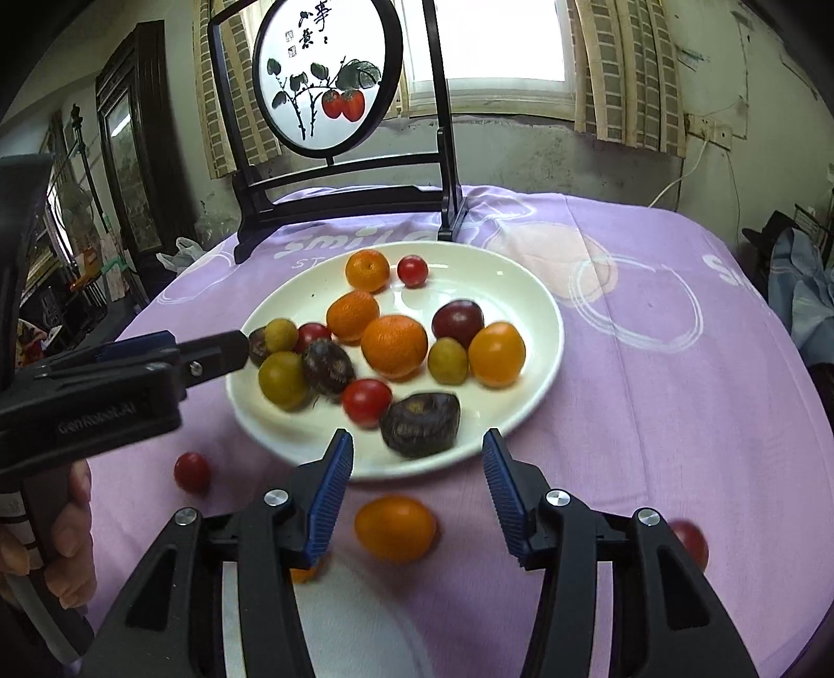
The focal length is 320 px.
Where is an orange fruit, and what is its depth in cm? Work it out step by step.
Pixel: (395, 342)
Edges: (365, 330), (422, 360)
Span in pixels = √((422 − 365)² + (360 − 330)²) = 64 px
True span ≈ 4.3 cm
Distance from the camera = focal length × true span / span in pixels = 320 × 4.3 / 64 = 21.5 cm
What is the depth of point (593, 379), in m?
0.207
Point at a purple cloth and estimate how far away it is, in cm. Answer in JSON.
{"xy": [682, 403], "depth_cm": 17.3}
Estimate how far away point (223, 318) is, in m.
0.324
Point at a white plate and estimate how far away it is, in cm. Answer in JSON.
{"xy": [508, 292], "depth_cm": 26.6}
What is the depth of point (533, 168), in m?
0.837
